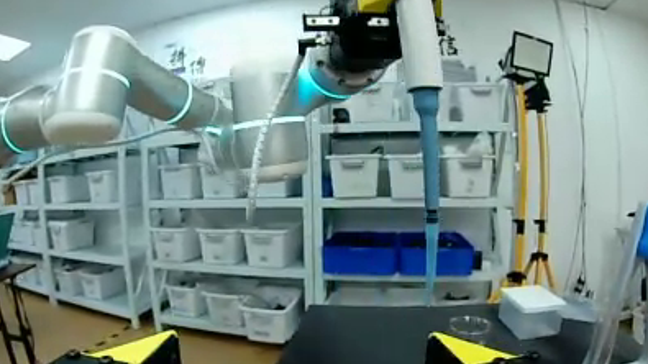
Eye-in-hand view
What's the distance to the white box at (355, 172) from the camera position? Approx. 1.8 metres.
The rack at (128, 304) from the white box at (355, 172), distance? Approx. 2.1 metres.
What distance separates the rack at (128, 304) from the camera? Approx. 2.5 metres.
